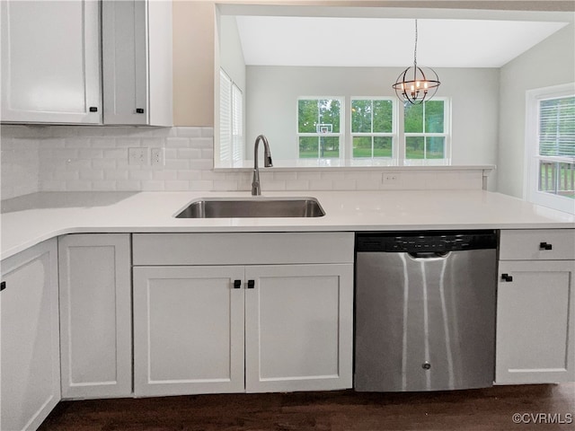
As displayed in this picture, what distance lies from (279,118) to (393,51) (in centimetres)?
204

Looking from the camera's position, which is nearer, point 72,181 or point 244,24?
point 72,181

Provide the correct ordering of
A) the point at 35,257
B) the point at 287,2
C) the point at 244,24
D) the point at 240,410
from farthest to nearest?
the point at 244,24 > the point at 287,2 > the point at 240,410 > the point at 35,257

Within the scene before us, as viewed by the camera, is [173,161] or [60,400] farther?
[173,161]

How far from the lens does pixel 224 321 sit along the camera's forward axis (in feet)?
6.95

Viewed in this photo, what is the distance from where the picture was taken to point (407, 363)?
2174 millimetres

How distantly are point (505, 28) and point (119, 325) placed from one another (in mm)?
6755

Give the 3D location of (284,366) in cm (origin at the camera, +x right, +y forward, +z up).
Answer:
(-1, 216, -61)

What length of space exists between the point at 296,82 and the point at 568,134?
13.2 ft

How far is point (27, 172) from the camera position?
110 inches

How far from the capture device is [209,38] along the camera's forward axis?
2900 millimetres

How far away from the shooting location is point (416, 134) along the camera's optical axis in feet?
29.2

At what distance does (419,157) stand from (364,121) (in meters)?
1.13

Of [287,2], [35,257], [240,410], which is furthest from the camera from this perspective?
[287,2]

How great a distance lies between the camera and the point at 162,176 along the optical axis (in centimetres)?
300

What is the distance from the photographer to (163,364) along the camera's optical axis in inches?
83.8

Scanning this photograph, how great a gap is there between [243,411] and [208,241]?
0.73m

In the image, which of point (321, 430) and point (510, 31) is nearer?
point (321, 430)

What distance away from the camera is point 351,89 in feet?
28.4

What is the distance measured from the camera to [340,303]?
2.14 meters

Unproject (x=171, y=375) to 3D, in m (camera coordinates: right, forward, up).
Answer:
(-0.47, 2.14, -0.64)

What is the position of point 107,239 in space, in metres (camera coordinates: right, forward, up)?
(-0.69, 2.04, -0.09)

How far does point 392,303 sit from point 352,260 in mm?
237
